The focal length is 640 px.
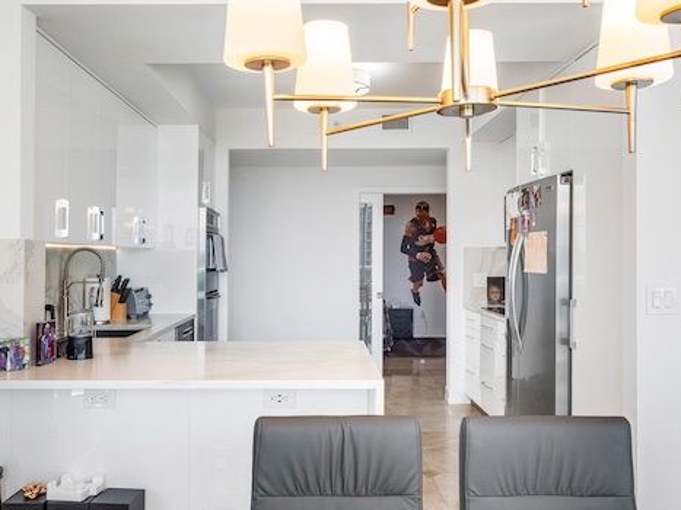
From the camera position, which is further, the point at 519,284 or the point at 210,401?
the point at 519,284

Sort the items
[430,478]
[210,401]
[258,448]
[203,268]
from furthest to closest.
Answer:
[203,268]
[430,478]
[210,401]
[258,448]

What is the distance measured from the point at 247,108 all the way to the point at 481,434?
453 cm

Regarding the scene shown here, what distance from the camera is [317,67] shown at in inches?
66.7

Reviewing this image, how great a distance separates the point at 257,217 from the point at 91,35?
4.04 metres

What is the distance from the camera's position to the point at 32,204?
2.68 meters

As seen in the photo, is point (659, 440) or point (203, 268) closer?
point (659, 440)

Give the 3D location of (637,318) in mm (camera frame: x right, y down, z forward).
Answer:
(1227, 262, 2652)

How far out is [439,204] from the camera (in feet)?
34.7

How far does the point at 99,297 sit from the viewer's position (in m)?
4.35

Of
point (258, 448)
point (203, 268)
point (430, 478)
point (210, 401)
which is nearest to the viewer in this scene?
point (258, 448)

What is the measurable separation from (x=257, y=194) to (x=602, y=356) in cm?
464

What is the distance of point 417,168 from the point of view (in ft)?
22.6

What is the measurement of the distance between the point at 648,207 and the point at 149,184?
338 cm

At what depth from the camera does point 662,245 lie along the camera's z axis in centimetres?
267

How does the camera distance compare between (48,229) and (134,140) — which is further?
(134,140)

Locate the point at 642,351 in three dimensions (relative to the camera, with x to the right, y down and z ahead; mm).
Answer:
(1246, 401, 2653)

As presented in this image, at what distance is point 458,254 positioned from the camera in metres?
5.82

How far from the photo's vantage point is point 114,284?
465cm

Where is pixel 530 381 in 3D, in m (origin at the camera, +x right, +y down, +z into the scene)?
(1.13, 0.75, 3.82)

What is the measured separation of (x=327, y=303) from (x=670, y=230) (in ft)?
14.9

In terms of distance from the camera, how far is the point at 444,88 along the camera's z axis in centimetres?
158

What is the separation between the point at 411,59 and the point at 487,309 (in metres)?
2.53
